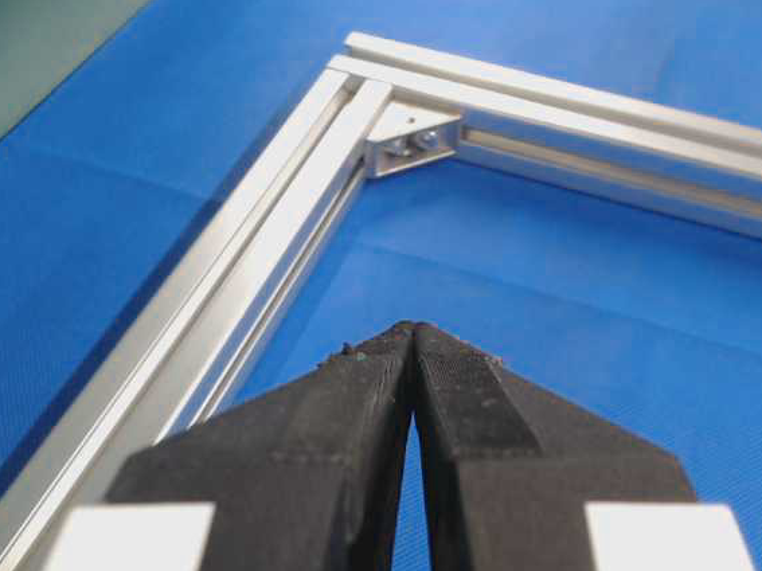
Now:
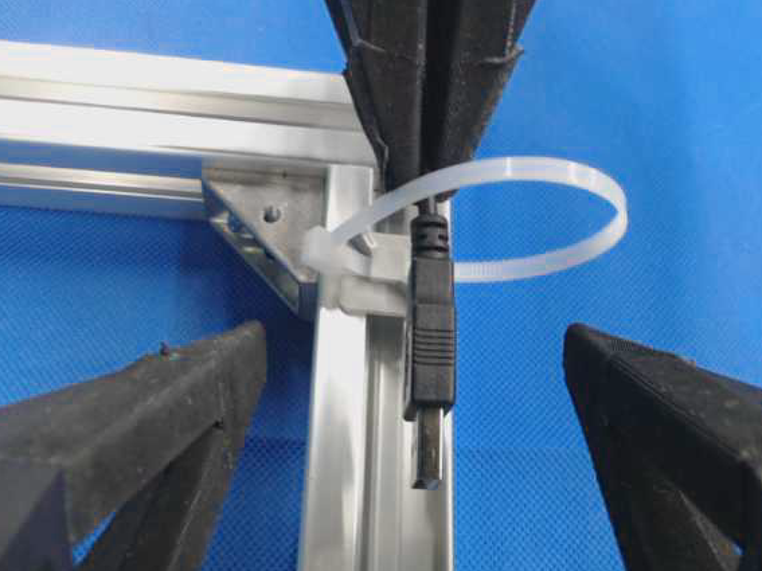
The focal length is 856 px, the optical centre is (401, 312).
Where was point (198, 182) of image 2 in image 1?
out of view
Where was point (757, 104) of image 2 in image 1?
out of view
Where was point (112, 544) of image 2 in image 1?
on the gripper
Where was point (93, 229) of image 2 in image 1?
out of view
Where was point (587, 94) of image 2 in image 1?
out of view
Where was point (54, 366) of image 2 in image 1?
out of view
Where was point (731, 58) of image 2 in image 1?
out of view
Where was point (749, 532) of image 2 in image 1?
on the gripper
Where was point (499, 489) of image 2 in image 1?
out of view
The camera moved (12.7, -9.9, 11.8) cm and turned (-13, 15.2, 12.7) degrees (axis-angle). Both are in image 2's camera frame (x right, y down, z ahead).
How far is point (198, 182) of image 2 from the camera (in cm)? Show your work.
Match in image 1: out of view, so can't triangulate
Depth by eye ≈ 21.9 cm
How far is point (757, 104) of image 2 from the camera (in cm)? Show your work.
Match in image 1: out of view, so can't triangulate
Depth by eye ≈ 27.3 cm
